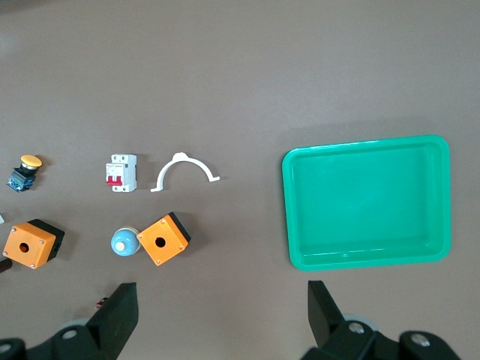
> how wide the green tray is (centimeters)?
In reality, the green tray is 33.2 centimeters wide.
